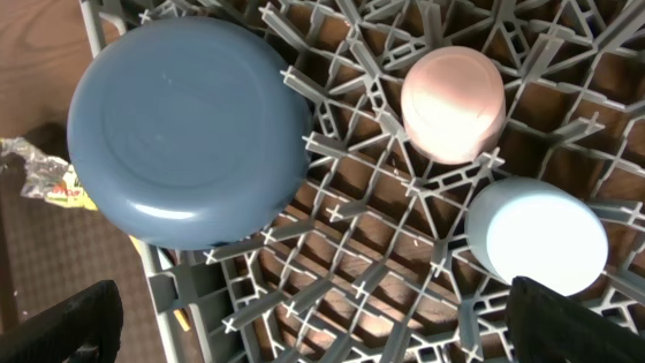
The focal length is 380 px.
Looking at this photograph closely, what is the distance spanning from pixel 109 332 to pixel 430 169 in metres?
0.27

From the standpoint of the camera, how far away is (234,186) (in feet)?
0.89

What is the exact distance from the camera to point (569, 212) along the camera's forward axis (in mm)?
195

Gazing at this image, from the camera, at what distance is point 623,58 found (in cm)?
27.4

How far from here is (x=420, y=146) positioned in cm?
27.3

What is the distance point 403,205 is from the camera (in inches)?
12.76

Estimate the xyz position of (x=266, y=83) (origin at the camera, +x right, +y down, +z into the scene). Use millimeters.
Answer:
(-43, -75, 285)

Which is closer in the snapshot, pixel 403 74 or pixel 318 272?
pixel 403 74

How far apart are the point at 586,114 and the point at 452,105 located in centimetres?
13.8

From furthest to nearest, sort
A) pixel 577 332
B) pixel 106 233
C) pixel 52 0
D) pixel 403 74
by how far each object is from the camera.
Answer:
pixel 52 0, pixel 106 233, pixel 403 74, pixel 577 332

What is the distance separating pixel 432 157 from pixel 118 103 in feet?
0.79

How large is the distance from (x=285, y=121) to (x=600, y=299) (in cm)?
26.2

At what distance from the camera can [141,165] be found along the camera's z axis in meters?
0.26

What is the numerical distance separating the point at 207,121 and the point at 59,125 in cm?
32.1

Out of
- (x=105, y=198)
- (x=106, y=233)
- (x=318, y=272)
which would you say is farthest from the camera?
(x=106, y=233)

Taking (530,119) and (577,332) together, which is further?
(530,119)

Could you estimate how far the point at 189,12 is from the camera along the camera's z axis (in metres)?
0.39

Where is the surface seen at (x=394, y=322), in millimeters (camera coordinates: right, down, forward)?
(61, 120, 322)

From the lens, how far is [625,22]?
9.05 inches

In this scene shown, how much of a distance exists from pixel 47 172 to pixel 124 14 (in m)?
0.23

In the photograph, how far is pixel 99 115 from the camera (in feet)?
0.87

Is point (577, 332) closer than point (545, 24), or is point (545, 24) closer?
point (577, 332)

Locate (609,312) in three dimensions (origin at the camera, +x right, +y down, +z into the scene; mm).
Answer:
(206, 94, 271)
